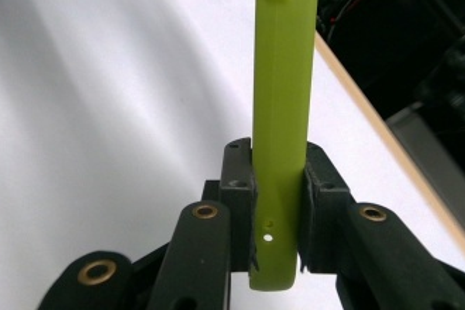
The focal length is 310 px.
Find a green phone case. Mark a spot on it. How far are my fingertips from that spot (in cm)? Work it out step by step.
Where the fingertips would meet: pixel (265, 164), depth ≈ 11.2 cm
Green phone case: pixel (281, 113), depth ≈ 8.0 cm
Forward = object depth - fingertip depth = 8.0 - 11.2 = -3.2 cm
Right of the fingertips ≈ 0.2 cm
Down from the fingertips ≈ -1.6 cm
Distance = sqrt(forward^2 + right^2 + down^2) = sqrt((-3.2)^2 + 0.2^2 + (-1.6)^2) = 3.6 cm
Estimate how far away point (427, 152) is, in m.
1.487
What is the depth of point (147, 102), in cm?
19.0
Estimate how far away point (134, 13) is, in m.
0.223
